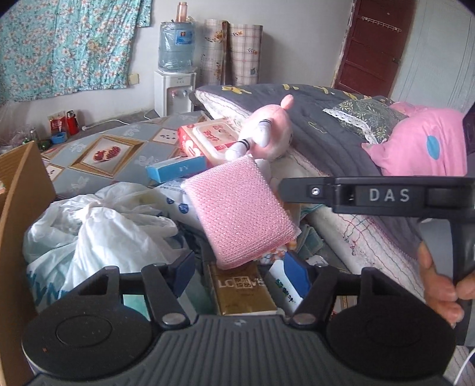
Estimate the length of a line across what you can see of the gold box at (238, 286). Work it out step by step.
Physical size ≈ 5.1 cm
Edge pixels: (210, 289), (265, 284)
Size in pixels = √((265 − 210)² + (289 − 284)²) = 55 px
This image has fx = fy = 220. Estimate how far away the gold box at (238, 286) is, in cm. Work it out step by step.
Distance = focal length × physical size / size in pixels = 220 × 5.1 / 55 = 20.4 cm
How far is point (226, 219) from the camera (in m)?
0.22
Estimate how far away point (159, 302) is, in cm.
6.8
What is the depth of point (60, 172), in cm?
33.4
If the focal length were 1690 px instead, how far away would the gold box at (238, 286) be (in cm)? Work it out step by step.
Distance = focal length × physical size / size in pixels = 1690 × 5.1 / 55 = 156.7 cm
